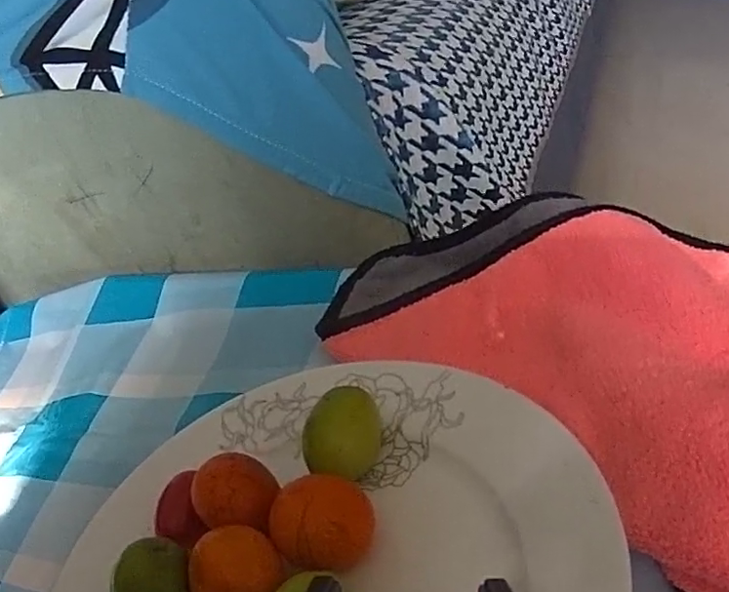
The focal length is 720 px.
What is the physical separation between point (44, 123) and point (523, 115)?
0.443 m

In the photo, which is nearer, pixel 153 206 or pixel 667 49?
pixel 153 206

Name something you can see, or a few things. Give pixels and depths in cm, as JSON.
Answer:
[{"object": "coral towel", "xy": [685, 394], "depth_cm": 20.6}, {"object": "blue cover", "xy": [101, 62], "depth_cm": 34.2}, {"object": "small red fruit", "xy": [176, 506], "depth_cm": 24.9}, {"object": "white plate", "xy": [507, 469], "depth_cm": 22.9}]

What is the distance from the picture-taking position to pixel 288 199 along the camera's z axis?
372 mm

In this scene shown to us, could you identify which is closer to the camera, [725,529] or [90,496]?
[725,529]

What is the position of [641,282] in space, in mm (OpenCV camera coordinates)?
(98, -7, 248)

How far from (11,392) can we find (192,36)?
9.53 inches

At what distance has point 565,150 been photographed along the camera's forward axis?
1.048m

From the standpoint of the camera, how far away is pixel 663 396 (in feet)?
0.688

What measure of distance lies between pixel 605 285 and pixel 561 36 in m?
0.694

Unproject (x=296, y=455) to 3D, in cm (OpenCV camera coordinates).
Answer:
(-2.6, 6.0, 27.0)

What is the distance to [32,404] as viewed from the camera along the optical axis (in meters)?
0.391

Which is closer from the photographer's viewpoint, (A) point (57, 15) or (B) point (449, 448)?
(B) point (449, 448)

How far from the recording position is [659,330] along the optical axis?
0.232m

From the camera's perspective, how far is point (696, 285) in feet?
0.780

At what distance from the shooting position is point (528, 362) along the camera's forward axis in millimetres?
262

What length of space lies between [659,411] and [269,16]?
0.240 m

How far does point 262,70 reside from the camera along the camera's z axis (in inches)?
13.00
